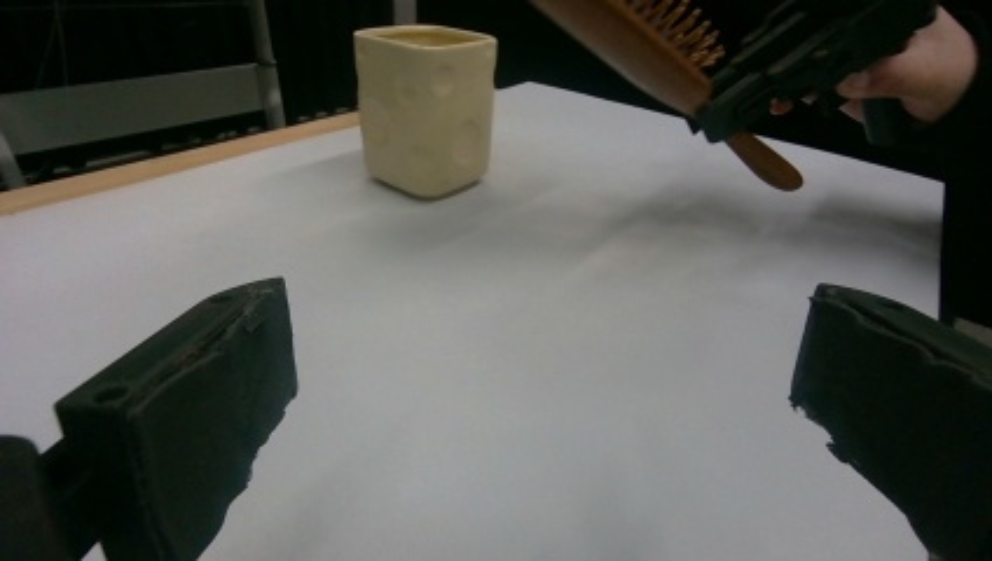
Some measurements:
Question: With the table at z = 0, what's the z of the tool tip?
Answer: About 10.2 cm

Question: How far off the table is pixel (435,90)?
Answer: About 8.4 cm

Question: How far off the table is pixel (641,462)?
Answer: About 0.0 cm

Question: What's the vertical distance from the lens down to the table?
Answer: About 17.1 cm

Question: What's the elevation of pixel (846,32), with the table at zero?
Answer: About 14.3 cm

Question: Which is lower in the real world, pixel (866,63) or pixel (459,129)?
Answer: Pixel (459,129)

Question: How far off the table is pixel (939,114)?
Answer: About 10.0 cm

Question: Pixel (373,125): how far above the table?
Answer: About 5.0 cm

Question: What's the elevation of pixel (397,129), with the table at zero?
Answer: About 5.3 cm

